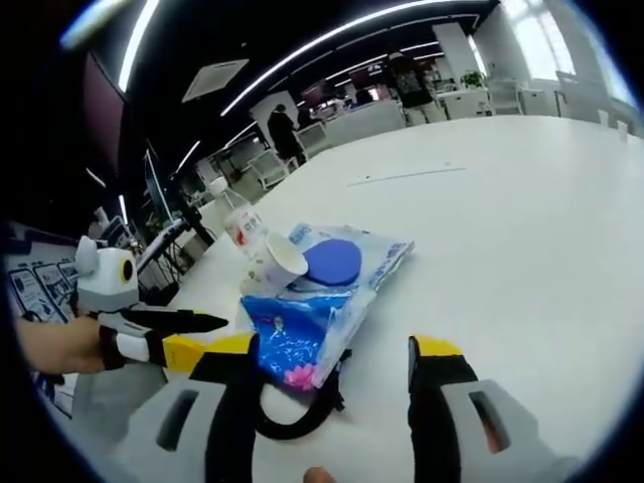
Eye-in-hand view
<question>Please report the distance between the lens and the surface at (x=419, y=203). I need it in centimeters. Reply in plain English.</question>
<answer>32.3 centimeters.</answer>
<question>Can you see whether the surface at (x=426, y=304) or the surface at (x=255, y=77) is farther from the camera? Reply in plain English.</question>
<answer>The farther one is the surface at (x=255, y=77).</answer>
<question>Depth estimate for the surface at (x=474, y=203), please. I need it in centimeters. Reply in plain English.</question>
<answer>Its depth is about 26.0 centimeters.</answer>
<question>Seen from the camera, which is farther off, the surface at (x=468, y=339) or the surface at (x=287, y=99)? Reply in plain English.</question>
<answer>The surface at (x=287, y=99).</answer>
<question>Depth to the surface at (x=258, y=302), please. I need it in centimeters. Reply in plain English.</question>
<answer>About 20.5 centimeters from the camera.</answer>
